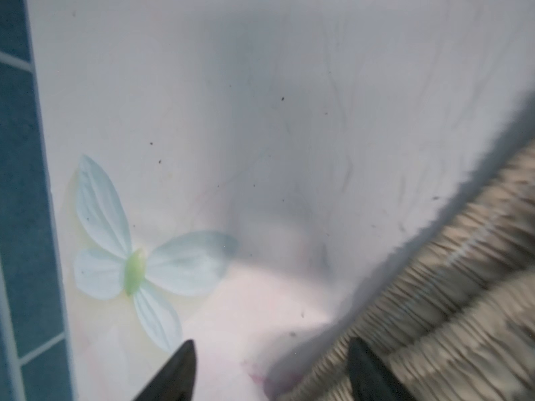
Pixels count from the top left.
Along the approach vector, what's the offset from the TCP to the beige fabric @ (530, 219)? Give it in millimeters. No need to be exact.
6 millimetres

Is the beige fabric @ (530, 219) left or right of the robot hand?
A: left
B: right
B

Vertical misalignment, gripper frame, to the beige fabric @ (530, 219): how much and which way?
A: 53 millimetres down
B: 53 millimetres up
B

